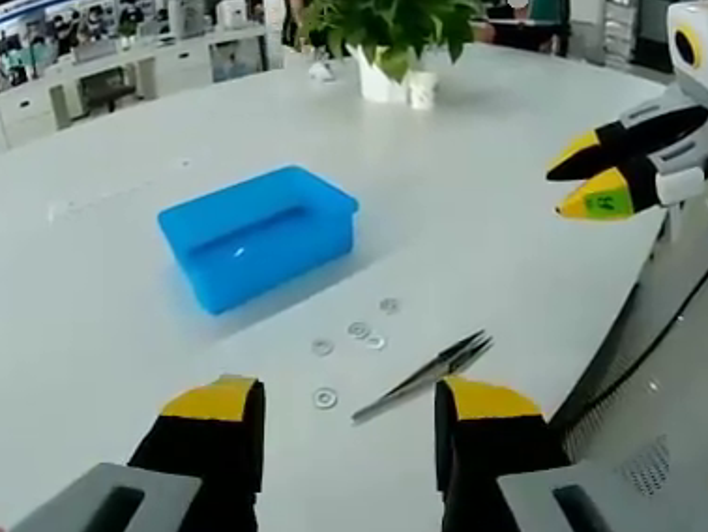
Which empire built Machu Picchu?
The Inca Empire
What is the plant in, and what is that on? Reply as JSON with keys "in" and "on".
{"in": "white pot", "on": "white table"}
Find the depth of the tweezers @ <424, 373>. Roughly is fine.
~273 millimetres.
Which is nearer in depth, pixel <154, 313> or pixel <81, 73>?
Pixel <154, 313>.
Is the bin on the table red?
No, the bin on the table is blue.
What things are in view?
A blue bin, tweezers, several small metal rings, a potted plant and robot grippers are in view on or around a white table.
